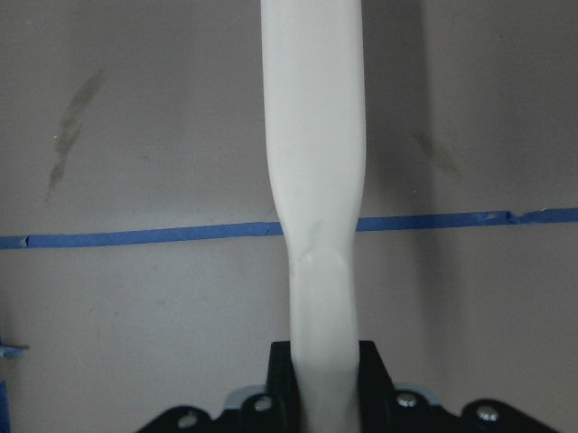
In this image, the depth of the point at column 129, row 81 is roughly 31 cm.
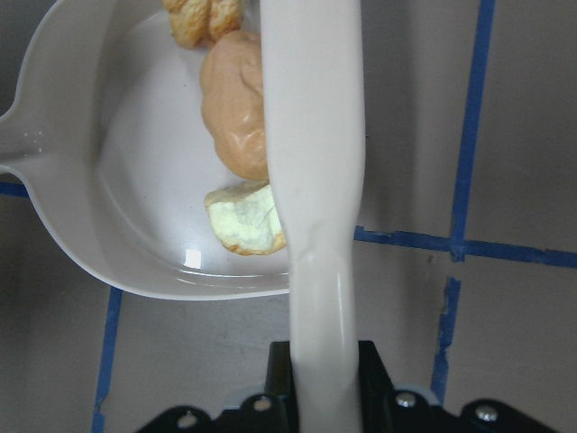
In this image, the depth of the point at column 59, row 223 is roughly 25 cm.
